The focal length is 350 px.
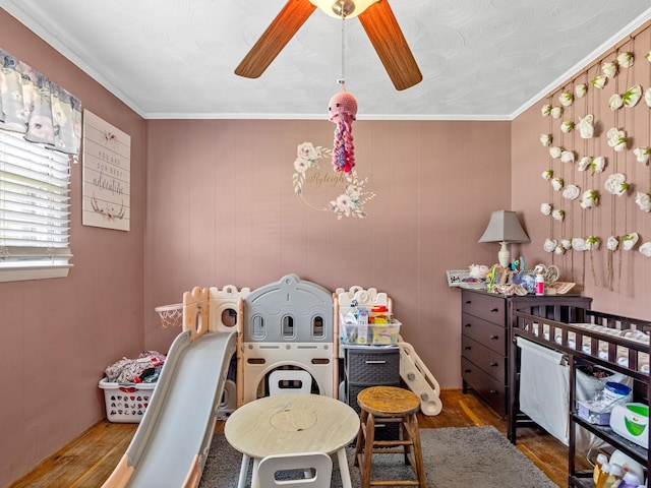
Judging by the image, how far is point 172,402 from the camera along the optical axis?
2174 mm

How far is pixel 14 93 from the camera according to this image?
1781 mm

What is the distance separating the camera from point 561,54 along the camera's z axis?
89.4 inches

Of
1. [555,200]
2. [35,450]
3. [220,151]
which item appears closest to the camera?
[35,450]

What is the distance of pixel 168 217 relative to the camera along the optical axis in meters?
3.19

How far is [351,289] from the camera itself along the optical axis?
3.13 meters

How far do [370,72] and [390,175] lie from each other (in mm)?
991

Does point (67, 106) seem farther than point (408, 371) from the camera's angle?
No

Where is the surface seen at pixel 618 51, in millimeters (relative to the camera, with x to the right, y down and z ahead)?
(1771, -1163, 2098)

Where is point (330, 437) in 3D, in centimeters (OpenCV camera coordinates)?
(2, 88, 158)

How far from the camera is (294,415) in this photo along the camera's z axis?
70.5 inches

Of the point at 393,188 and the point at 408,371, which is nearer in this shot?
the point at 408,371

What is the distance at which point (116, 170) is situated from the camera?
276 centimetres

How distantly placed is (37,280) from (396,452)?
2.34 m

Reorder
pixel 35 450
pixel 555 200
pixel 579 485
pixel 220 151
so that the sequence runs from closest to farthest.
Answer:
pixel 579 485 < pixel 35 450 < pixel 555 200 < pixel 220 151

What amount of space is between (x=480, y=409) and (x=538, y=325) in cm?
109

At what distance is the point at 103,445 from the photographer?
228 centimetres

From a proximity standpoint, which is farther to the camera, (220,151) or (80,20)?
(220,151)

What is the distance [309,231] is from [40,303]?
1970mm

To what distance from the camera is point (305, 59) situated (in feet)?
7.56

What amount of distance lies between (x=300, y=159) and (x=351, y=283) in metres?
1.23

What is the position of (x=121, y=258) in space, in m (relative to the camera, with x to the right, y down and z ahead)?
(-1.67, 0.12, 2.85)

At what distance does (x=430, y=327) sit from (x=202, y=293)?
80.5 inches
